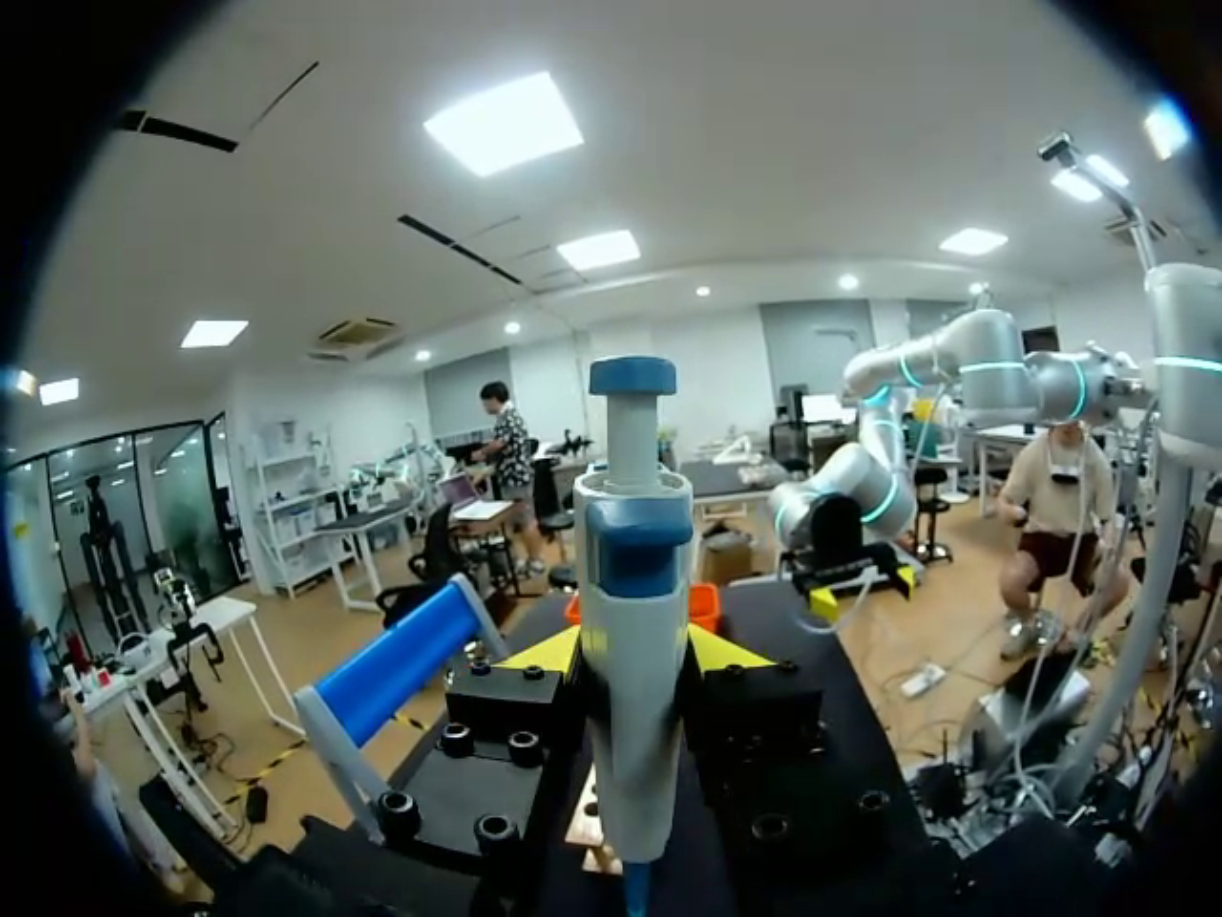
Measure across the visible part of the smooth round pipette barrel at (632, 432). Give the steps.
Physical size ≈ 2.4 cm
Edges: (632, 358), (632, 484)
Apparent size = 484 - 358 = 126 px
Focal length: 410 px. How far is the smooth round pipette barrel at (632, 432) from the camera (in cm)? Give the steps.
Depth = focal length · physical size / apparent size = 410 · 2.4 / 126 = 7.8 cm
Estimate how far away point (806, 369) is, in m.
5.13
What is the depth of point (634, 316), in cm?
519.3
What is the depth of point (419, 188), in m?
1.53
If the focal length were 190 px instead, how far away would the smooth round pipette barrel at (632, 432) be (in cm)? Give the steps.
Depth = focal length · physical size / apparent size = 190 · 2.4 / 126 = 3.6 cm
